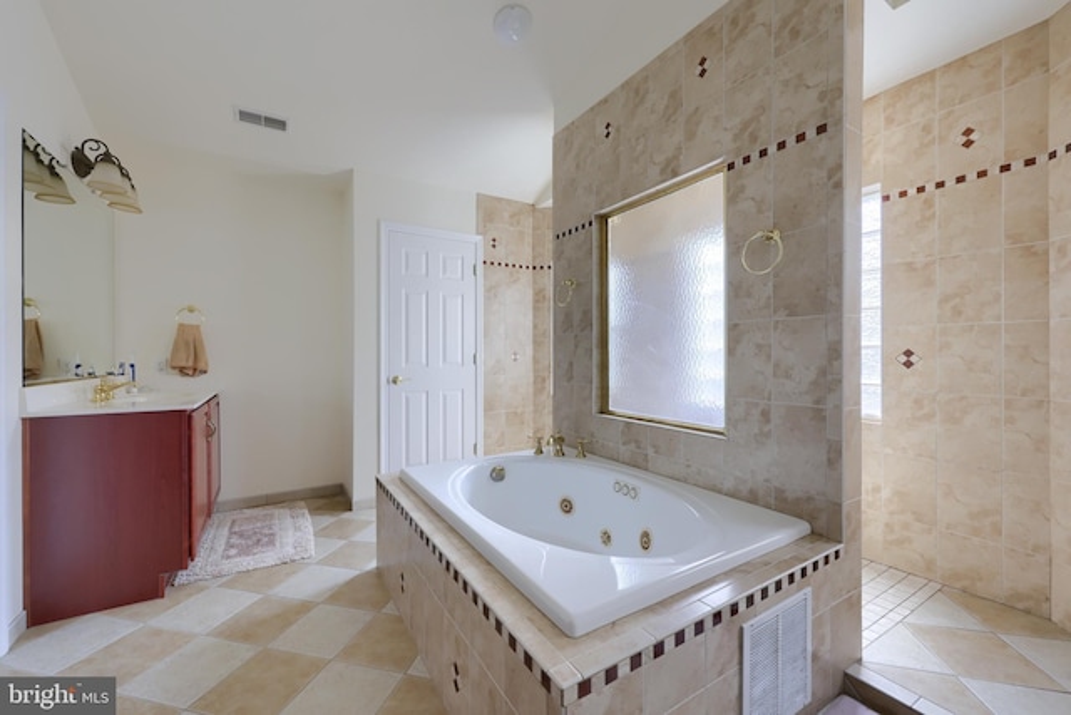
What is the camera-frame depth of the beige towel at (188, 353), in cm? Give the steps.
Opposite edges: (188, 323), (188, 376)
True size across the line of sight: about 33.2 cm
Size in the image = 376 - 323 = 53 px
Focal length: about 460 px
Distance = focal length * true size / size in the image = 460 * 33.2 / 53 = 288.2 cm
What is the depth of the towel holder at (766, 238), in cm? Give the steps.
Opposite edges: (762, 230), (762, 275)
True size across the line of sight: about 15.2 cm
Size in the image = 275 - 230 = 45 px
Distance = focal length * true size / size in the image = 460 * 15.2 / 45 = 155.4 cm
